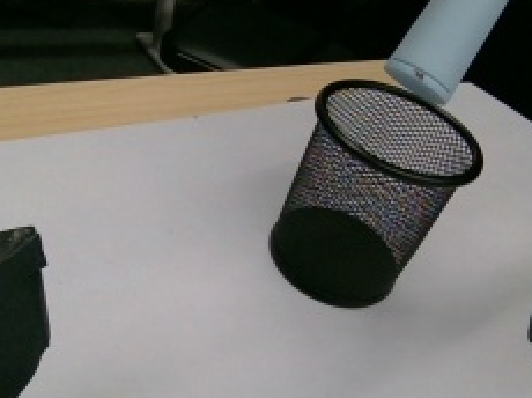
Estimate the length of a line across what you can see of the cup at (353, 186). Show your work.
Real span ≈ 7.6 cm
Edge pixels: (305, 150), (422, 237)
Span in the image = √((422 − 305)² + (237 − 150)²) = 146 px
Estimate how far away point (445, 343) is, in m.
0.29
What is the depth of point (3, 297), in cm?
7.3
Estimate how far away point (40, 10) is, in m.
1.85
